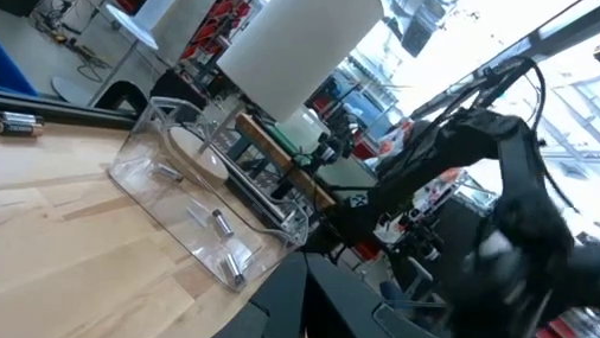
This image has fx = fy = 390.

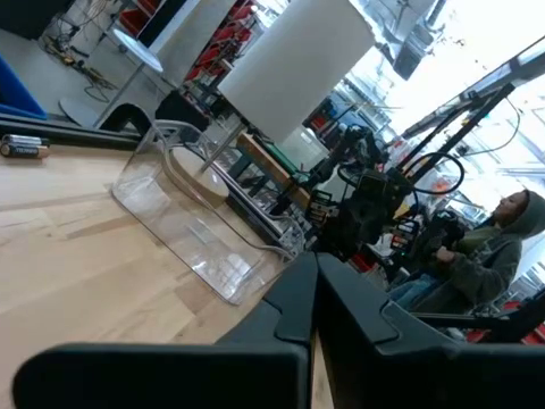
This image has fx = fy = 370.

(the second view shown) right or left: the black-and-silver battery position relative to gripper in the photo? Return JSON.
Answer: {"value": "left"}
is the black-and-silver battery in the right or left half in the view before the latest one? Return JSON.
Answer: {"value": "left"}
